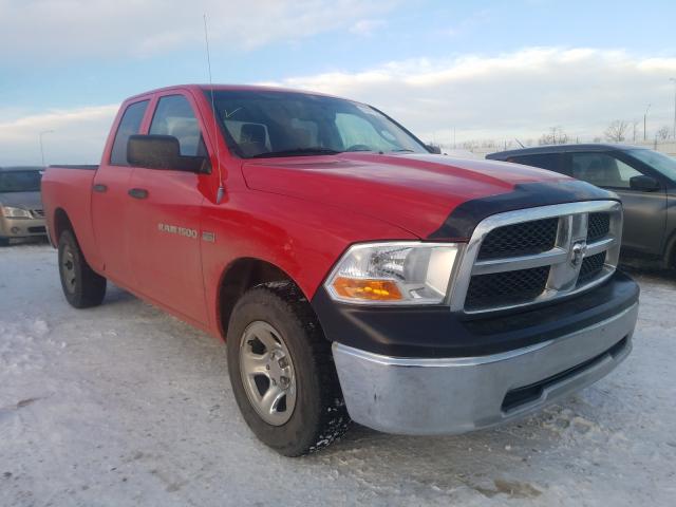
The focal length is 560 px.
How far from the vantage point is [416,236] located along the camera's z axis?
2086 millimetres

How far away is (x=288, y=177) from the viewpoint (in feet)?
8.62

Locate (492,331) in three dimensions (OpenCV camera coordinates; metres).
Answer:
(0.59, 0.29, 2.11)

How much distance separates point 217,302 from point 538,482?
178cm

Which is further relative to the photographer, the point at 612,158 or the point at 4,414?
the point at 612,158

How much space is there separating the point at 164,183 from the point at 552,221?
227 cm

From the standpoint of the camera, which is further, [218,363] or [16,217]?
[16,217]

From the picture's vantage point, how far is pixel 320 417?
7.70ft

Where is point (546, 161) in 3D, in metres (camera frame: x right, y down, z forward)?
(2.66, -1.18, 7.08)

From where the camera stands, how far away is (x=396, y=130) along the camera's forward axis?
423 cm

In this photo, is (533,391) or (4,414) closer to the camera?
(533,391)

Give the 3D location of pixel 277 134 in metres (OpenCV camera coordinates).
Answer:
(-0.37, -0.72, 3.35)

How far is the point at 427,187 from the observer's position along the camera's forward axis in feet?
7.58

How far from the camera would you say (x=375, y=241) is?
2.12 m

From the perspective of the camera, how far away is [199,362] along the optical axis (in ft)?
12.6

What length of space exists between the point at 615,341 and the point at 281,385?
62.6 inches

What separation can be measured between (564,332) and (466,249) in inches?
23.7

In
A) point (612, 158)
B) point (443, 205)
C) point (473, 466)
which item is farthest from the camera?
point (612, 158)

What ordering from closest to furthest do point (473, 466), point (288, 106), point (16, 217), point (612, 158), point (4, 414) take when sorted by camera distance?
1. point (473, 466)
2. point (4, 414)
3. point (288, 106)
4. point (612, 158)
5. point (16, 217)

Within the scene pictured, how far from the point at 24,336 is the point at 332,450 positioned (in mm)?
3008

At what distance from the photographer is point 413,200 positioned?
7.25ft

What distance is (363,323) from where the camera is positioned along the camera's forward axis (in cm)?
208

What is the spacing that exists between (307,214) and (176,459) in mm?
1316
